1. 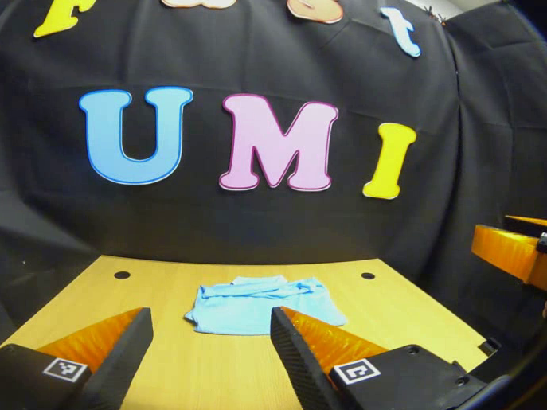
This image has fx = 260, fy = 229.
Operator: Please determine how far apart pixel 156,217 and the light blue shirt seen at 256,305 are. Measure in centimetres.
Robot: approximately 42.6 cm
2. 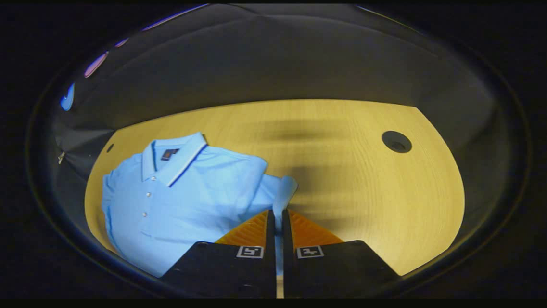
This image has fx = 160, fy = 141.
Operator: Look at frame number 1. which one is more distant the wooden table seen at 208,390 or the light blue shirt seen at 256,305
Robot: the light blue shirt
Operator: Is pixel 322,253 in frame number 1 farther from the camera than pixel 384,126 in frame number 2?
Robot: yep
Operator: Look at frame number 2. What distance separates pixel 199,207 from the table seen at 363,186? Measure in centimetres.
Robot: approximately 22.0 cm
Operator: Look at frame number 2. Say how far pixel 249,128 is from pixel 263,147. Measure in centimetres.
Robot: approximately 5.5 cm
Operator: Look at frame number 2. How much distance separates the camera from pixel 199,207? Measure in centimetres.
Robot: approximately 18.1 cm
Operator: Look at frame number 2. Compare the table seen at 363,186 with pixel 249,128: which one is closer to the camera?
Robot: the table seen at 363,186
